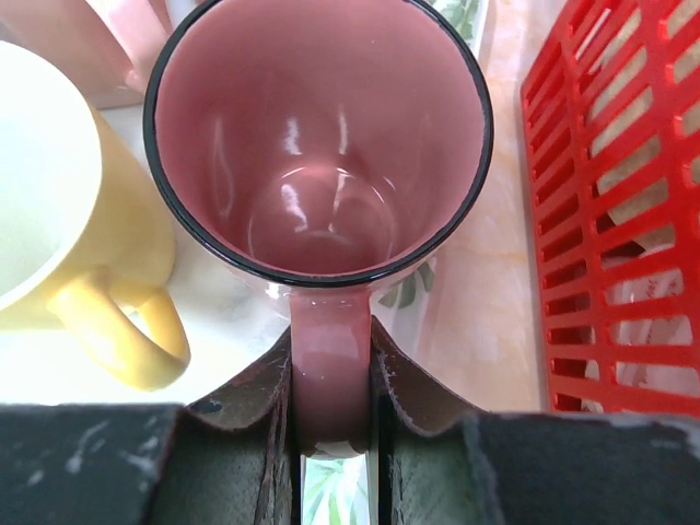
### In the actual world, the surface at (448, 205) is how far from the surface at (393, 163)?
1.8 inches.

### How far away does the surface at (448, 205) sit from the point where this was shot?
4.6 inches.

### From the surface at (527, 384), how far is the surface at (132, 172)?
8.1 inches.

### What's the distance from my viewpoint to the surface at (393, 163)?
6.1 inches.

